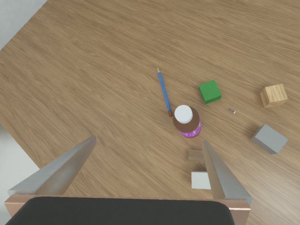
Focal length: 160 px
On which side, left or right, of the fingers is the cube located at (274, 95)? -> right
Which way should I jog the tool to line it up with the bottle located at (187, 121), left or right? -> right
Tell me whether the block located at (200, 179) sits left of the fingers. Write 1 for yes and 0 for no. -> 0
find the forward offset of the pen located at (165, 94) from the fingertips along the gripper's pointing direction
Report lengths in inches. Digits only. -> 10.6
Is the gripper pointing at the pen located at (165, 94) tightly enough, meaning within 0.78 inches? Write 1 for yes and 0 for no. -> 0
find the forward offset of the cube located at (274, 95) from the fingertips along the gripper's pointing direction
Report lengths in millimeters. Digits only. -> 190
